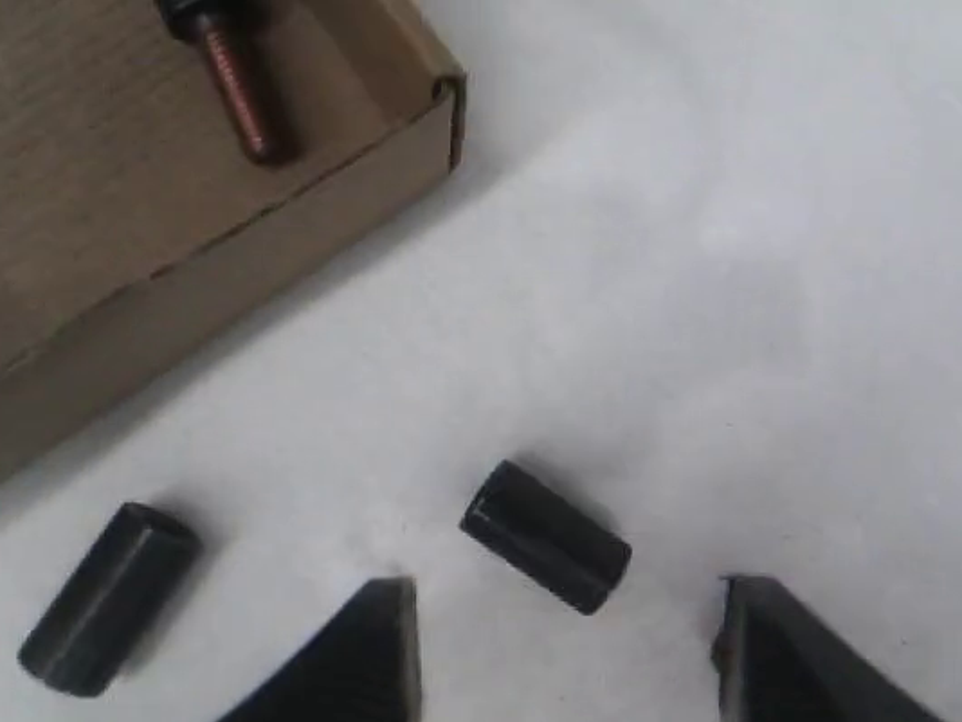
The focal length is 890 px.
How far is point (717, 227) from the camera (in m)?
0.207
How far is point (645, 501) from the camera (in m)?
0.202
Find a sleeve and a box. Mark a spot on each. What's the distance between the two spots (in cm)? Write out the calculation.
Sleeve: pixel (544, 537), depth ~ 18.1 cm
Box: pixel (206, 294), depth ~ 15.6 cm
Difference in the image plane ~ 7.5 cm
Depth difference = 18.1 - 15.6 = 2.5 cm
Distance = sqrt(difference in the image plane**2 + depth difference**2) = sqrt(7.5**2 + 2.5**2) = 7.9 cm
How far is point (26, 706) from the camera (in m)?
0.182
